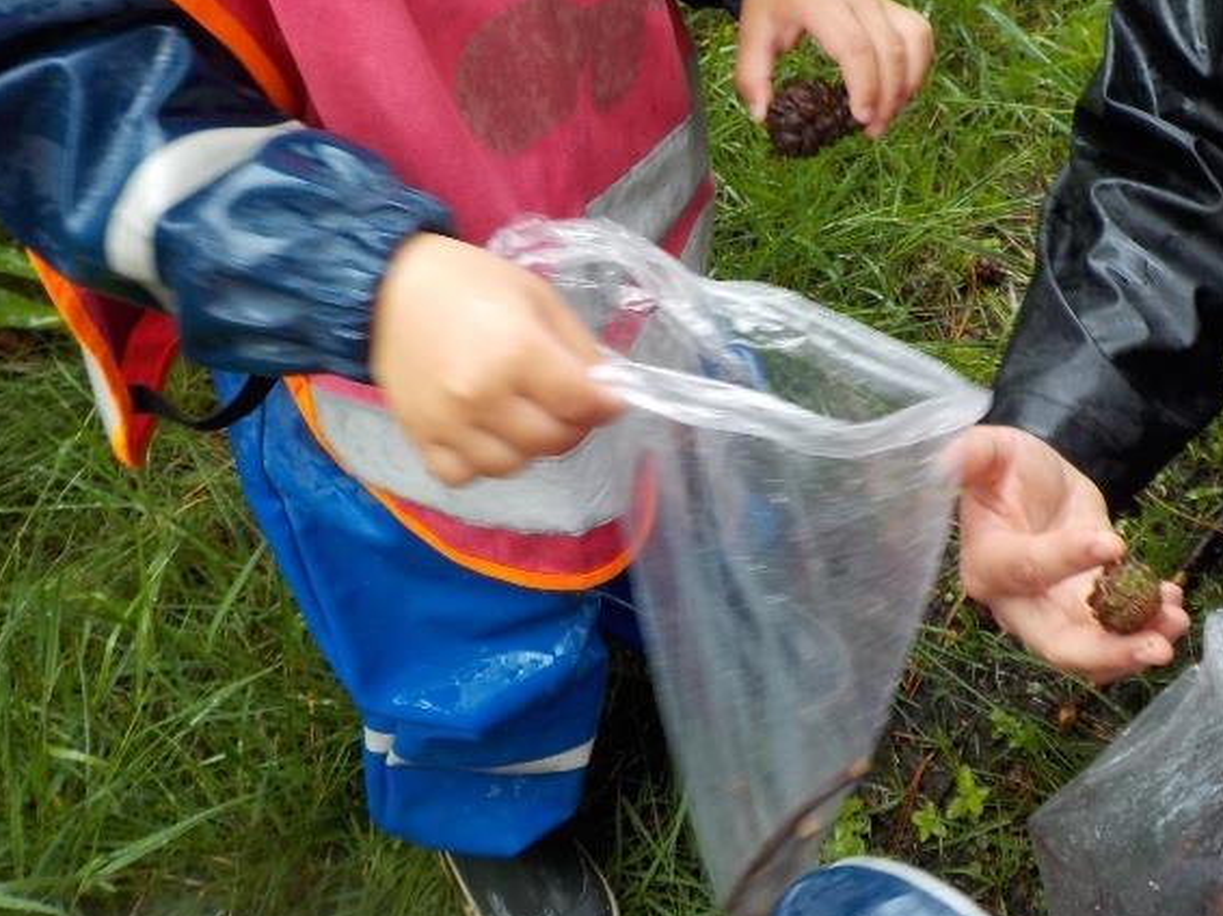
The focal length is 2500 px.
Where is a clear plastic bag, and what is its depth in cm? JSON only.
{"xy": [765, 532], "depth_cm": 113.3}
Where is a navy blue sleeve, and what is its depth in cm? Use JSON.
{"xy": [139, 141], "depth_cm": 100.9}
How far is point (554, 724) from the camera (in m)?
1.410
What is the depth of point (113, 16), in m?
1.022
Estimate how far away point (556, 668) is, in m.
1.358
